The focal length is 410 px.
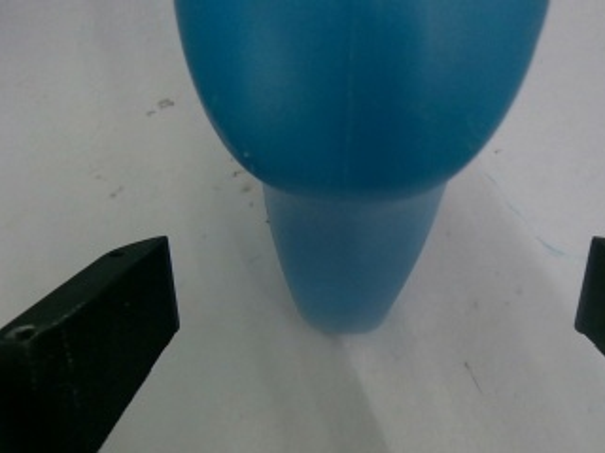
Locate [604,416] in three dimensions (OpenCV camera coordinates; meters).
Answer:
(0.125, 0.079, 0.159)

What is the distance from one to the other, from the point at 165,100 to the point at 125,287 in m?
0.189

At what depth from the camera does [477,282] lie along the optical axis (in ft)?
0.609

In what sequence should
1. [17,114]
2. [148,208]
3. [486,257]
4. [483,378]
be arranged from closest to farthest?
[483,378] → [486,257] → [148,208] → [17,114]

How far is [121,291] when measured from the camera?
7.8cm

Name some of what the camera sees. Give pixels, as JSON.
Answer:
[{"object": "bottle", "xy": [354, 114]}]

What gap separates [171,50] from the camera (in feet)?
0.844

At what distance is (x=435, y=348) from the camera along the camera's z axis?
17.6 centimetres

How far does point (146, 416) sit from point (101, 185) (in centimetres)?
11.8

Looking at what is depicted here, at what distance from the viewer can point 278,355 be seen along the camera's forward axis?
0.596 ft

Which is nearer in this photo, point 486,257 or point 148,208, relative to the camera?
point 486,257

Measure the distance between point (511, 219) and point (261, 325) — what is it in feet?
0.430

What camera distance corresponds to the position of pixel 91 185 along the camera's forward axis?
0.224 metres

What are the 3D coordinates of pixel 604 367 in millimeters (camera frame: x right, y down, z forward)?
(130, 61, 166)

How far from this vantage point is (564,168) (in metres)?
0.204

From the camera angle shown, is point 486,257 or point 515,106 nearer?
point 486,257

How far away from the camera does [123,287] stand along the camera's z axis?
78mm

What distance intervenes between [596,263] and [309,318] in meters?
0.112
